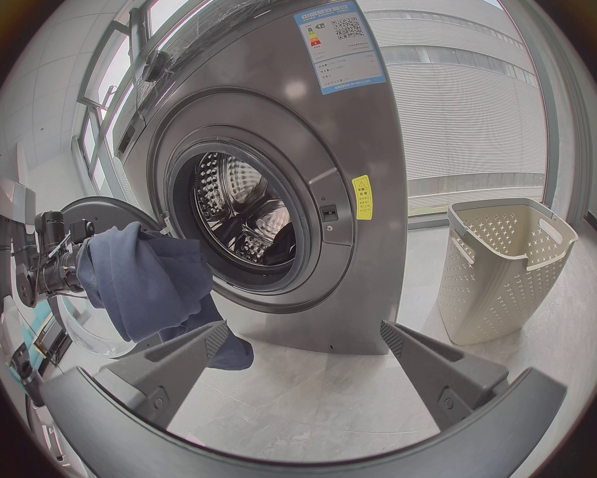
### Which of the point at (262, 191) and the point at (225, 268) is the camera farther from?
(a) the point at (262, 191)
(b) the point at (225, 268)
(a)

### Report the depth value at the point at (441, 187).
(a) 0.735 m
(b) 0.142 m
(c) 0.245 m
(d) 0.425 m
(a)

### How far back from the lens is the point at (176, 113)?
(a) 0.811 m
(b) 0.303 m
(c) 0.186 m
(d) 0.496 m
(c)

